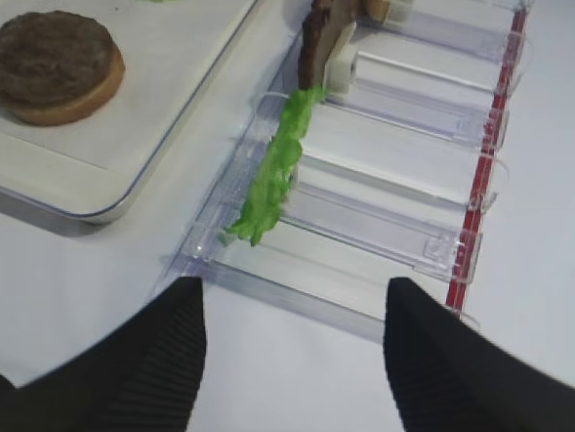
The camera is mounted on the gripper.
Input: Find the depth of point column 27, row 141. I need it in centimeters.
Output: approx. 36.7cm
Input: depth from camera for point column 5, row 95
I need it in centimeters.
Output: approx. 35.6cm
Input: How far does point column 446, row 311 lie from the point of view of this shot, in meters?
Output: approx. 0.098m
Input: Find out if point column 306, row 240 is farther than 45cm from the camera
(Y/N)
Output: N
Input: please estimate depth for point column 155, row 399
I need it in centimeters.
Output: approx. 8.6cm
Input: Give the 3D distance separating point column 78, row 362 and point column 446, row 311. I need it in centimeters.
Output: approx. 6.9cm
